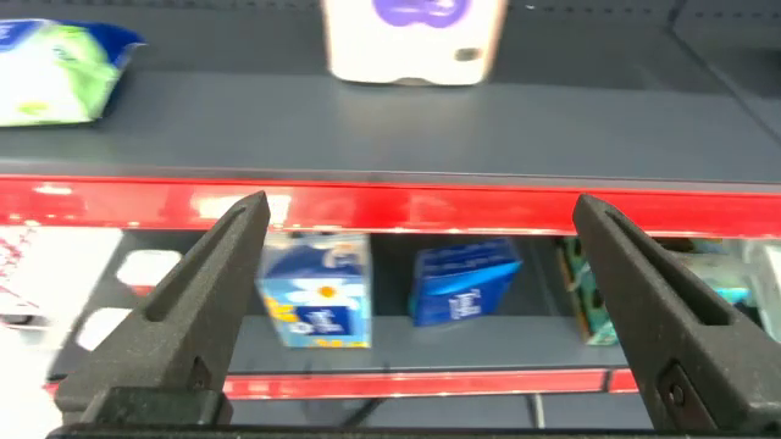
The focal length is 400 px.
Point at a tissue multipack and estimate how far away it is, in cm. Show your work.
Pixel: (465, 273)
Edges: (414, 289), (515, 273)
Span in pixels = √((515 − 414)² + (289 − 273)²) = 102 px
Actual span ≈ 15.5 cm
Distance from the camera = focal length × actual span / span in pixels = 400 × 15.5 / 102 = 60.8 cm
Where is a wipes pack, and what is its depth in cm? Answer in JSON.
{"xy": [64, 56], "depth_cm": 31.9}
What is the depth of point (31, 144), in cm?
31.9
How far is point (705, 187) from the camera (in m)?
0.327
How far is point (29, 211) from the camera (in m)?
0.307
